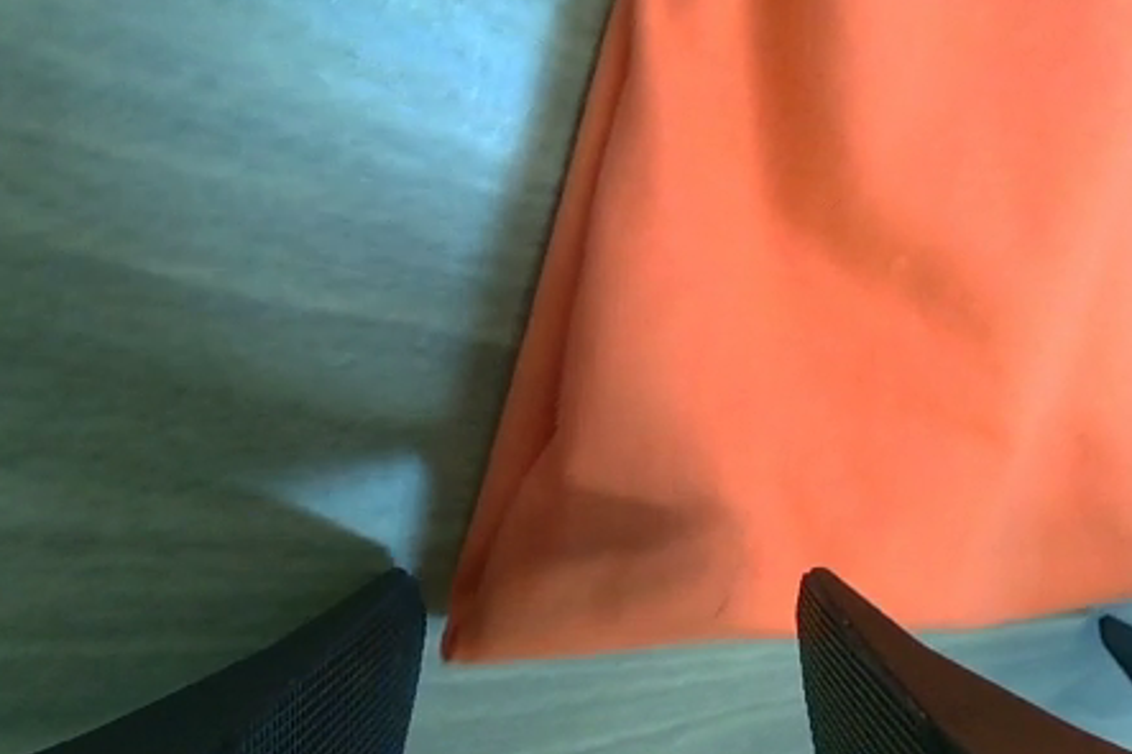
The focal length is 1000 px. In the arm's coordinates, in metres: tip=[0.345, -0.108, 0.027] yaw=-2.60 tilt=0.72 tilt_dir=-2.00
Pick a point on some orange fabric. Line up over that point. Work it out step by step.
Orange fabric: at (997, 159)
Going straight down, the gripper lands at: (571, 550)
Offset right in the image ≈ 0.091 m
Offset up in the image ≈ 0.048 m
Image right, in the arm's axes = (cos(yaw), sin(yaw)) = (cos(-2.60), sin(-2.60)) = (-0.857, -0.516)
Image up, in the arm's axes = (-sin(yaw), cos(yaw)) = (0.516, -0.857)
Move = offset right × image right + offset up × image up = 0.091 × (-0.857, -0.516) + 0.048 × (0.516, -0.857) = (-0.053, -0.088) m
Target = tip + move = (0.345, -0.108) + (-0.053, -0.088) = (0.292, -0.196) m
Distance to move = √((-0.053)² + (-0.088)²) = 0.103 m
Lined up before moving (within 0.02 m)? 0.103 ≥ 0.02, so no
